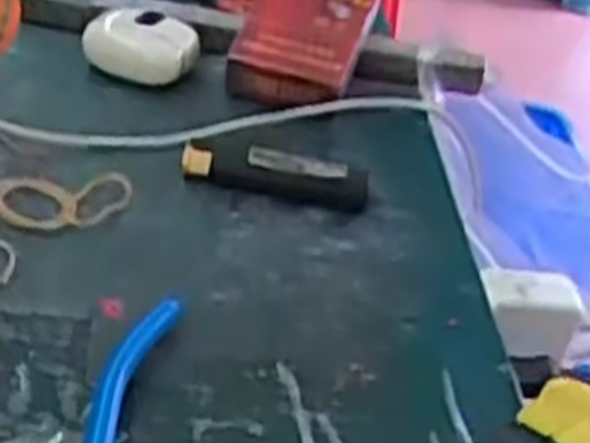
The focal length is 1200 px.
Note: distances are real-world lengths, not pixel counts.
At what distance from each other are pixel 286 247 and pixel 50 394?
13.4 cm

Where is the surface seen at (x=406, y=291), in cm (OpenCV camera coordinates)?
(4.3, 2.7, 47.6)

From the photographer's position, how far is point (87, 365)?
0.412m

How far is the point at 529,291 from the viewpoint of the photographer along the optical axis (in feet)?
1.916

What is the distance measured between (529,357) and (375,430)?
0.179m

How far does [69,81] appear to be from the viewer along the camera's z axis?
56.6 centimetres

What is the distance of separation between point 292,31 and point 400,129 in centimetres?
7.0

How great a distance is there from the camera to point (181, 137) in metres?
0.538

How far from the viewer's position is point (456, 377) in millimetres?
447

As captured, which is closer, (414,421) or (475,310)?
(414,421)

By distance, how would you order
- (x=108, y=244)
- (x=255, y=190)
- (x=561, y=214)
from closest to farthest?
(x=108, y=244) < (x=255, y=190) < (x=561, y=214)

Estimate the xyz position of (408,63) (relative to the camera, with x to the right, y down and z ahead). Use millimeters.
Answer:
(56, -80, 621)

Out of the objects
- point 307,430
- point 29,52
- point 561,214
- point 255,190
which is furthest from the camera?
point 561,214

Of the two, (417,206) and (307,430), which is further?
(417,206)

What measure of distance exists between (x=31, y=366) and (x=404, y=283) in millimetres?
156

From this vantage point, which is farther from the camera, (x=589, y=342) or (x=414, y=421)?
(x=589, y=342)

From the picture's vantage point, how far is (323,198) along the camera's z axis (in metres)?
0.521

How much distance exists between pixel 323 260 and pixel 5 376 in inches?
5.83

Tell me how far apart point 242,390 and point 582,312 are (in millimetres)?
230

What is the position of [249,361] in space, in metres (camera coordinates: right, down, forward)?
(-0.017, 0.050, 0.429)

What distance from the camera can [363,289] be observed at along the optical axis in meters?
0.476

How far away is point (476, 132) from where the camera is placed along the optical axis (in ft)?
2.103

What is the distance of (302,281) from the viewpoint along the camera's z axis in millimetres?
481
